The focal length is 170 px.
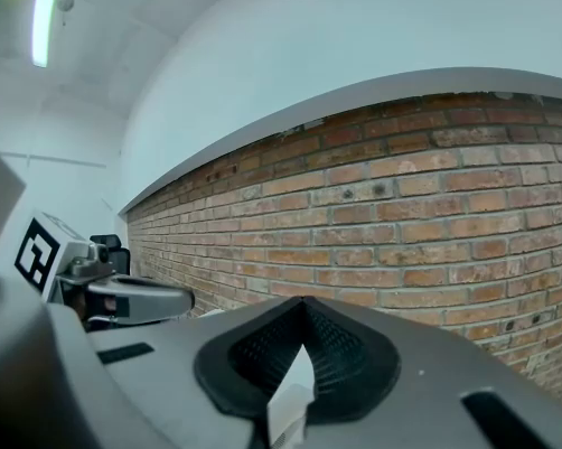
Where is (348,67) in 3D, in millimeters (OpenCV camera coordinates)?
(138, -352, 271)

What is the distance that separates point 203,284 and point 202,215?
1.160ft

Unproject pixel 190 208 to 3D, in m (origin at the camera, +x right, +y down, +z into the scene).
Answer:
(-0.491, -0.081, 0.886)

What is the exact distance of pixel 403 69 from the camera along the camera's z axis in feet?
0.687

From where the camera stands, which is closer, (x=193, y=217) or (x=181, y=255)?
(x=193, y=217)

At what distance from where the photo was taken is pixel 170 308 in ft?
0.475

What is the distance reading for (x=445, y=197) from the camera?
0.288 m

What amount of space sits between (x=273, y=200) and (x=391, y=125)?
42.5 centimetres

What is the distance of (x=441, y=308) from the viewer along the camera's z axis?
0.951ft

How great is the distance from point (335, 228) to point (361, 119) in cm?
32.5

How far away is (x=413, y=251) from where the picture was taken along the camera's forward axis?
33.6cm

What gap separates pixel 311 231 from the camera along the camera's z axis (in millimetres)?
494

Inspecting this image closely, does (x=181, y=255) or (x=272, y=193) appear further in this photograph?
(x=181, y=255)

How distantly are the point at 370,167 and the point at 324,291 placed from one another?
37.9 centimetres

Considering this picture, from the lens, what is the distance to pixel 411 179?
33.3cm

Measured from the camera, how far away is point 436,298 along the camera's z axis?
0.300 m

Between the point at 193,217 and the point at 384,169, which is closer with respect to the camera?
the point at 384,169

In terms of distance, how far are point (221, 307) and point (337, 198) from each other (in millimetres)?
716

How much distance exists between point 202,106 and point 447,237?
0.927 metres

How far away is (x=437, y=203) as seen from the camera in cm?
30.0

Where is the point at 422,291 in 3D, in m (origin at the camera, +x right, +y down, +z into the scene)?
(0.348, 0.176, 0.321)

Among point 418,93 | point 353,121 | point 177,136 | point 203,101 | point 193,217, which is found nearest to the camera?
point 418,93

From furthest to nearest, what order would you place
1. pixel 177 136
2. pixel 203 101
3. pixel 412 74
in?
pixel 177 136 > pixel 203 101 > pixel 412 74
